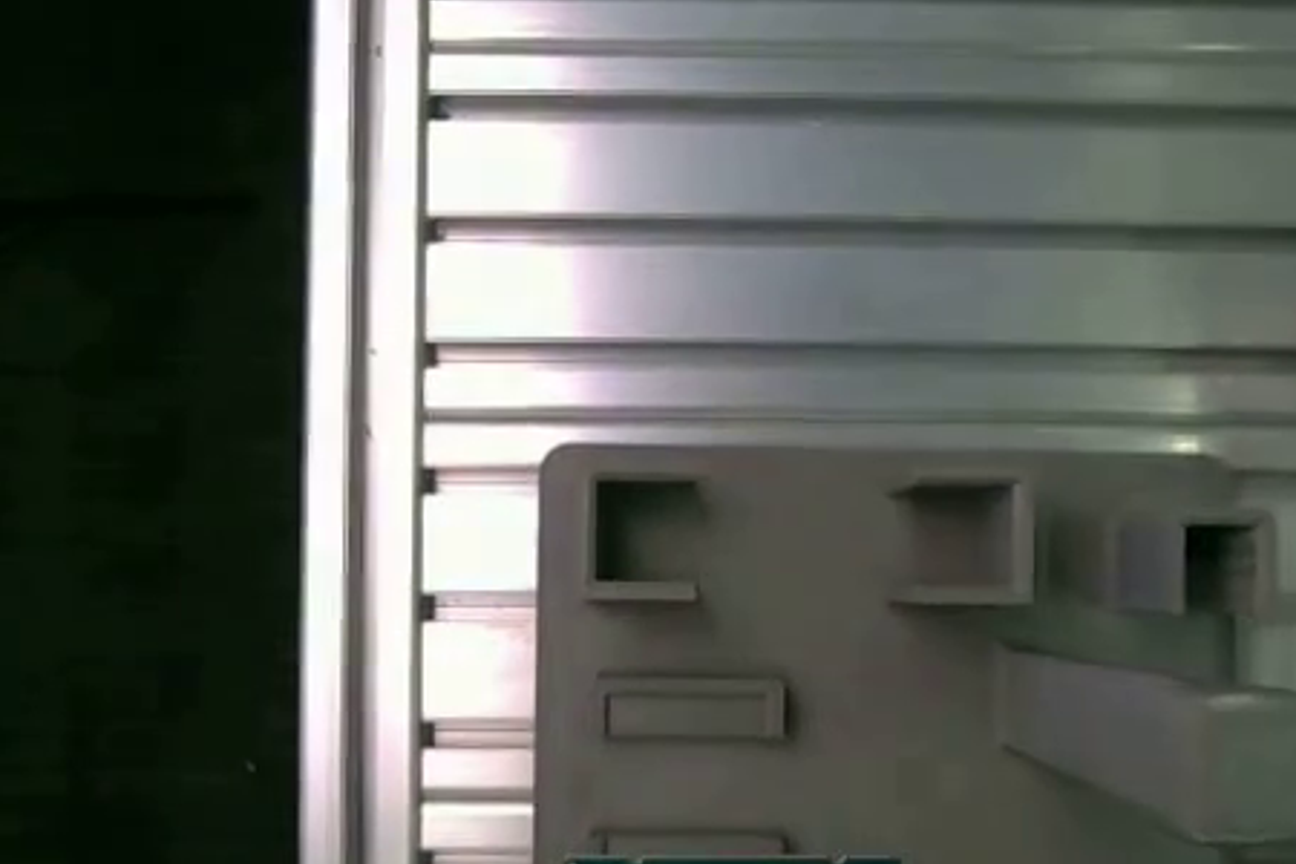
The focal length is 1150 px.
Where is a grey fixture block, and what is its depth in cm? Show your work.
Position in the image: (1219, 758)
Edge pixels: (1152, 814), (1172, 677)
Size in the image = sqrt((1172 - 1152)^2 + (814 - 677)^2) = 138 px
Physical size ≈ 2.8 cm
Distance = focal length * physical size / size in the image = 1150 * 2.8 / 138 = 23.3 cm
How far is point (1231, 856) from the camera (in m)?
0.357
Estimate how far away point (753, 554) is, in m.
0.355
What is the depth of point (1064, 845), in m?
0.354
